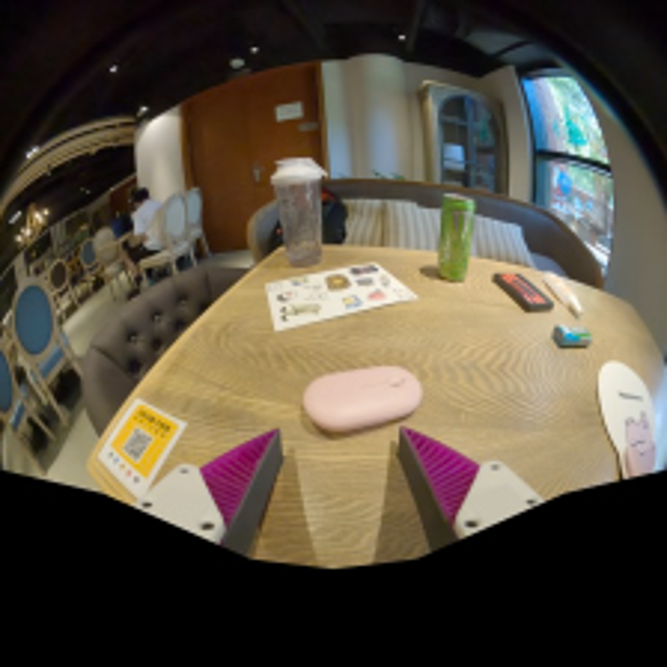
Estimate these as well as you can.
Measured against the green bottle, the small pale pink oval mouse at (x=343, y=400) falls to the left in the image.
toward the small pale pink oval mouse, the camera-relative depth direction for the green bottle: closer
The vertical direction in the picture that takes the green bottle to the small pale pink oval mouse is down.
